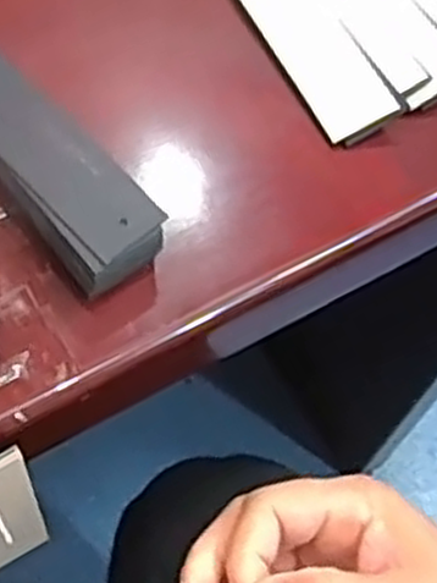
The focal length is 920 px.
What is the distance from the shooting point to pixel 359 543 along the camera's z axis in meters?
0.351

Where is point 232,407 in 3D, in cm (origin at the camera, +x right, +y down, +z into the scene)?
(1.4, 13.3, 110.3)

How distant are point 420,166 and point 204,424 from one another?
0.721 metres

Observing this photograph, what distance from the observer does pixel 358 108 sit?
408mm

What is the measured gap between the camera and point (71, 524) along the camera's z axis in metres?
1.039

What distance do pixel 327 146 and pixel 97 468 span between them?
0.741m

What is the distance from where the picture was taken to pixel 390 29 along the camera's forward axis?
0.422 metres

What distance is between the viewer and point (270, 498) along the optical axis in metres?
0.353

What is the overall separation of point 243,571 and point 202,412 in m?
0.761

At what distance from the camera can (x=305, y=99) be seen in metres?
0.414

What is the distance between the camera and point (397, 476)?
1.126 metres

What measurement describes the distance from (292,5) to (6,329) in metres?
0.205

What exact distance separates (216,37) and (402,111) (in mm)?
91

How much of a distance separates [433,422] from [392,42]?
2.605 ft

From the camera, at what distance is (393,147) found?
1.355 ft

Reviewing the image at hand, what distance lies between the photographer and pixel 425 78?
41.2 centimetres

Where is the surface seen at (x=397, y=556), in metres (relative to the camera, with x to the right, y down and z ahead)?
(0.061, 0.091, 0.343)

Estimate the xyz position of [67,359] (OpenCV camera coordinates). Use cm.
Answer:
(-5.7, 2.6, 34.7)
